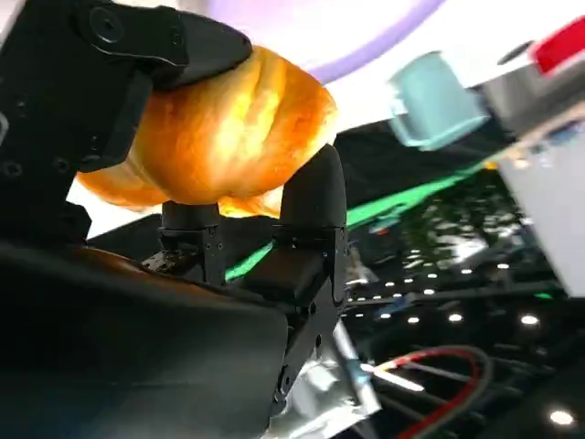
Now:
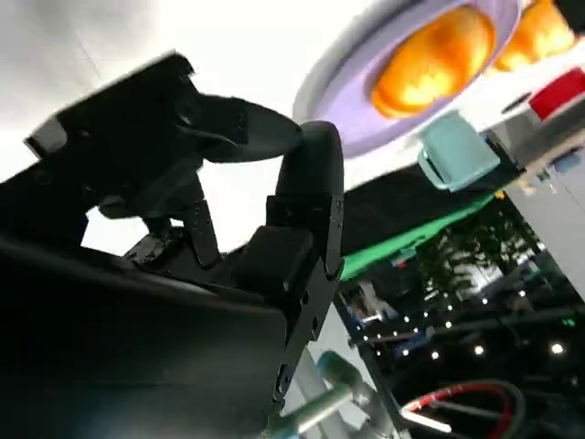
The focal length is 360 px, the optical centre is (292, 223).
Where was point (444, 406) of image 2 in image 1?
[416, 367]
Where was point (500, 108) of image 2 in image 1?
[496, 59]
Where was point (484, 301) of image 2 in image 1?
[465, 271]
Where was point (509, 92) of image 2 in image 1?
[507, 37]
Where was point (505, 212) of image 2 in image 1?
[495, 185]
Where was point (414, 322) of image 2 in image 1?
[396, 288]
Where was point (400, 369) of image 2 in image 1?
[379, 331]
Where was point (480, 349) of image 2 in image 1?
[456, 317]
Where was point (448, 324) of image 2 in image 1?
[428, 291]
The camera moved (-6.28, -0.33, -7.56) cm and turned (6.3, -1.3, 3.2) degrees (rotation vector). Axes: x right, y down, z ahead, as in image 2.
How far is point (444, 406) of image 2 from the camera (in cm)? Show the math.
Same point in image 1: (416, 367)
Lens distortion: small
Corrected for the turn = (416, 367) rotated by (-6.3, 1.3, -3.2) degrees = (441, 409)
Parallax in x = 441 − 444 = -3 px, too small to triangulate
Estimated depth ≈ 442.1 cm
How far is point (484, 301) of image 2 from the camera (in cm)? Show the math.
Same point in image 1: (465, 271)
Lens distortion: small
Corrected for the turn = (465, 271) rotated by (-6.3, 1.3, -3.2) degrees = (482, 302)
Parallax in x = 482 − 484 = -2 px, too small to triangulate
Estimated depth ≈ 444.4 cm
